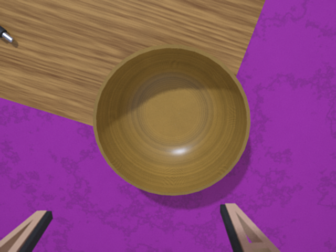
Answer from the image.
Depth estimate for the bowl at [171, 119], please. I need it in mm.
about 291 millimetres
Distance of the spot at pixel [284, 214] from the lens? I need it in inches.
about 12.7 inches
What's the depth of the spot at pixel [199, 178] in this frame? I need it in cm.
about 27.1 centimetres
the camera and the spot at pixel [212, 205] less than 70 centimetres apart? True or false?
true
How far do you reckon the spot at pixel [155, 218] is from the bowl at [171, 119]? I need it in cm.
about 12.6 centimetres
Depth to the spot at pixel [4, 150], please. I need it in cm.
about 31.5 centimetres
